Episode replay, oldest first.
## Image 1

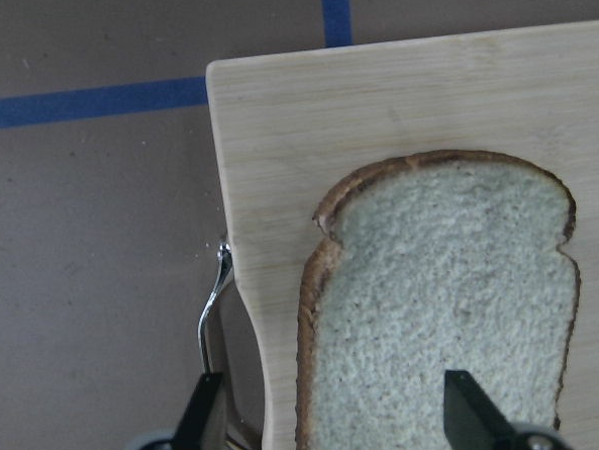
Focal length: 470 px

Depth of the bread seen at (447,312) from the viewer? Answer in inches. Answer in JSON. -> {"estimate_in": 6.9}
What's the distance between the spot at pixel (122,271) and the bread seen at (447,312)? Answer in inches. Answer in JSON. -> {"estimate_in": 4.9}
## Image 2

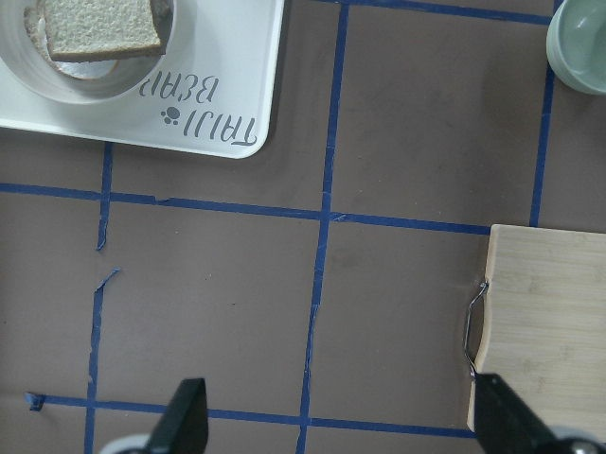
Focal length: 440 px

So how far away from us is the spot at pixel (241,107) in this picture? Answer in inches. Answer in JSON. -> {"estimate_in": 19.0}
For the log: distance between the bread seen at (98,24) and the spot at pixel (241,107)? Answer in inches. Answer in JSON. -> {"estimate_in": 6.3}
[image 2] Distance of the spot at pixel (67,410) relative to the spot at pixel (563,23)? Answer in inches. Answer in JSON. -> {"estimate_in": 26.9}
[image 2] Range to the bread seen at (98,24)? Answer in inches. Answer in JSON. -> {"estimate_in": 17.1}
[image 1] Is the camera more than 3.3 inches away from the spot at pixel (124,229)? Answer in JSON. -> {"estimate": true}
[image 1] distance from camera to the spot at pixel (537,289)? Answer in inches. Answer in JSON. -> {"estimate_in": 6.9}
